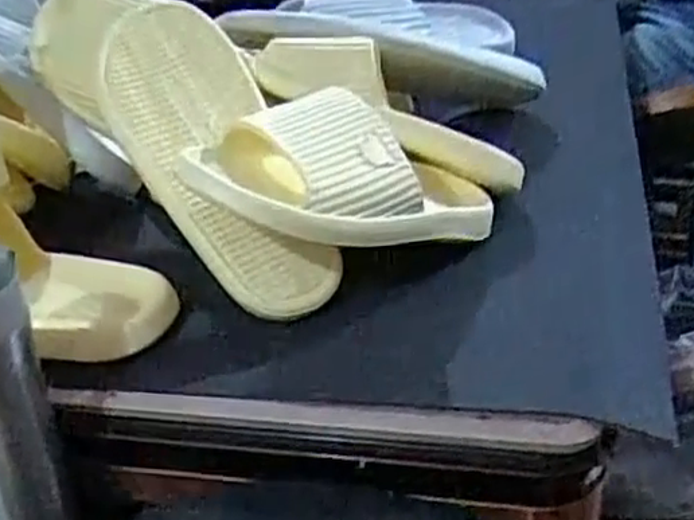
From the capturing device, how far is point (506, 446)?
489mm

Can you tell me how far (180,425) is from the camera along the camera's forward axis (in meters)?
0.534

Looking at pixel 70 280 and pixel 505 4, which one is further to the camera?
pixel 505 4

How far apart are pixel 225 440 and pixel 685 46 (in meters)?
1.211

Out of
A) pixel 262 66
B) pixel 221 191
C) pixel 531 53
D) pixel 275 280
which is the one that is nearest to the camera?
pixel 221 191

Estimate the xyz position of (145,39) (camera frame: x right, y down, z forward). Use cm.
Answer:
(-14.2, -15.5, 62.9)

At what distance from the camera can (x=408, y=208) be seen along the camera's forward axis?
548mm

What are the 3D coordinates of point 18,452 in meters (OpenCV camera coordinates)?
(-0.190, 0.111, 0.502)

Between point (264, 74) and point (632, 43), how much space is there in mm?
976

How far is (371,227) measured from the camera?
1.717 ft

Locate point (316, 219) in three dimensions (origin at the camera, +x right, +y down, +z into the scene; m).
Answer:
(-0.017, -0.022, 0.498)

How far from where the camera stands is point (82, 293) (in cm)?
60.2

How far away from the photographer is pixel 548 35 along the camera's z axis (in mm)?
1313

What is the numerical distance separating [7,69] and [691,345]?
2.028ft

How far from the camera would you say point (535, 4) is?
4.110 ft

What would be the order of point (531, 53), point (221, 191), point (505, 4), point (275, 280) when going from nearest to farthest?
point (221, 191), point (275, 280), point (505, 4), point (531, 53)

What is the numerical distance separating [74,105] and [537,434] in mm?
435

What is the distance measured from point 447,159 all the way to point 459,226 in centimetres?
7.6

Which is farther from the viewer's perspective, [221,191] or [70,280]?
[70,280]

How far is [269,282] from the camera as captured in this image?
22.21 inches

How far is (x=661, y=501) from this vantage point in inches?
34.21

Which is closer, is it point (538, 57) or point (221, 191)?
point (221, 191)

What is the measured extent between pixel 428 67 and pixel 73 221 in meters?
0.322
